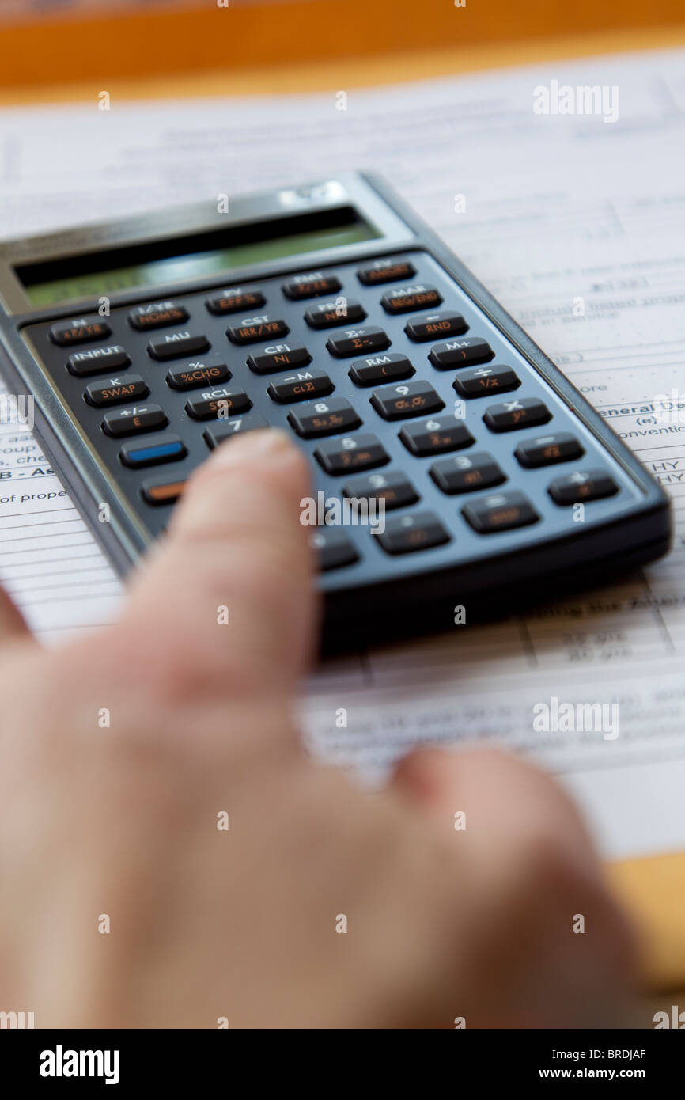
Tell me how far it is between the black calculator button @ (323, 418) and the rcl key @ (217, 403). In centimetres, please. Roughly is fine. Answer in a sentence. Answer: The distance of the black calculator button @ (323, 418) from the rcl key @ (217, 403) is about 2 cm.
What is the true length of the rcl key @ (217, 403), not its size in pixels? In centimetres, please. Roughly is fine. Answer in a sentence. Answer: Based on the photo, the length of the rcl key @ (217, 403) is estimated at 1 cm.
Report the depth value at the black calculator button @ (323, 418). In centimetres, please. Roughly is fine. Answer in a sentence. Answer: The z-distance from the camera to the black calculator button @ (323, 418) is 28 cm.
Find the depth of the calculator keypad @ (344, 407). In centimetres, please. Roughly is fine. Answer in a sentence. Answer: From where the picture was taken, the calculator keypad @ (344, 407) is about 28 cm away.
Any idea how far the calculator display screen @ (188, 261) is from the blue calculator key @ (152, 451)? In centimetres, please. Roughly is fine. Answer in a sentence. Answer: As the crow flies, the calculator display screen @ (188, 261) to the blue calculator key @ (152, 451) is 7 cm.
The calculator display screen @ (188, 261) — depth? In centimetres, please. Roughly is fine. Answer in a sentence. Answer: The calculator display screen @ (188, 261) lies at roughly 33 cm from the camera.
